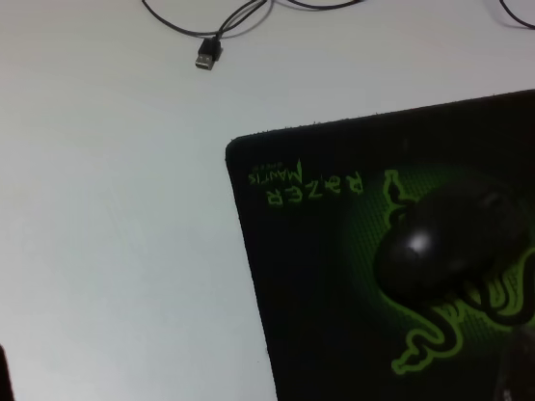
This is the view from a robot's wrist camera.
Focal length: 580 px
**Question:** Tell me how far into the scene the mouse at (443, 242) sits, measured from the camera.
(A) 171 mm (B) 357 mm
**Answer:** (B) 357 mm

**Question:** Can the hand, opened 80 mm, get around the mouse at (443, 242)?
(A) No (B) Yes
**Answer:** (B) Yes

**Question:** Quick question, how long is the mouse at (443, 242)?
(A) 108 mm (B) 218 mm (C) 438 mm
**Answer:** (A) 108 mm

